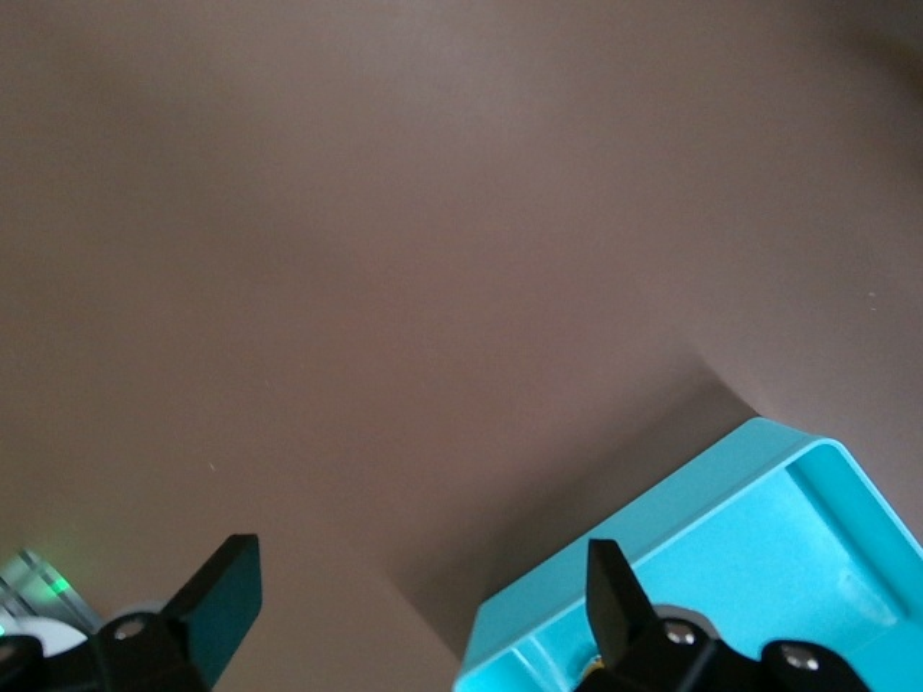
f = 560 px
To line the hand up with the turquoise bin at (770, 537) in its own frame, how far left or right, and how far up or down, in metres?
right: 0.272 and down: 0.135
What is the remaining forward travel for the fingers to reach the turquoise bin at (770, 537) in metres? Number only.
0.288
